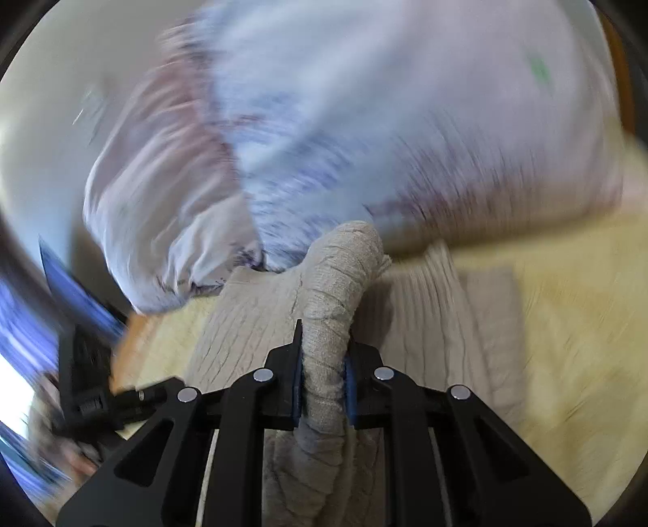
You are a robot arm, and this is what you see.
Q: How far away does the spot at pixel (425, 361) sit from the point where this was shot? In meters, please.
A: ~0.135 m
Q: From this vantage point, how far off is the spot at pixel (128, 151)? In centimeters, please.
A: ~25.1 cm
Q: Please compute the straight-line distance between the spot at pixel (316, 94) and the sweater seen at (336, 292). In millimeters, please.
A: ~149 mm
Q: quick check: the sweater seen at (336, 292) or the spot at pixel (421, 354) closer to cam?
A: the sweater seen at (336, 292)
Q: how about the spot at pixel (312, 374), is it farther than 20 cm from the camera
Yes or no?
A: no
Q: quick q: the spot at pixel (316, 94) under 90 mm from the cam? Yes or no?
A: no
